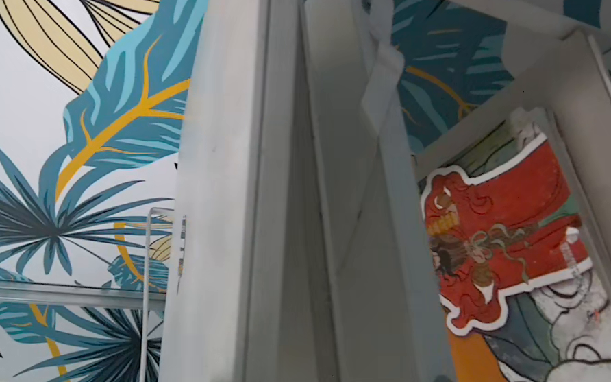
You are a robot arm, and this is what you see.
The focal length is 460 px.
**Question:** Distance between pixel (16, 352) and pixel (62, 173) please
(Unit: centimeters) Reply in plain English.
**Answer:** Roughly 55.0cm.

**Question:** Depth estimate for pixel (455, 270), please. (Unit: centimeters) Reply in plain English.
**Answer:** 30.1cm from the camera.

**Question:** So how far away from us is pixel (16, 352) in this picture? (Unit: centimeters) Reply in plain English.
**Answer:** It's 84.2cm away.

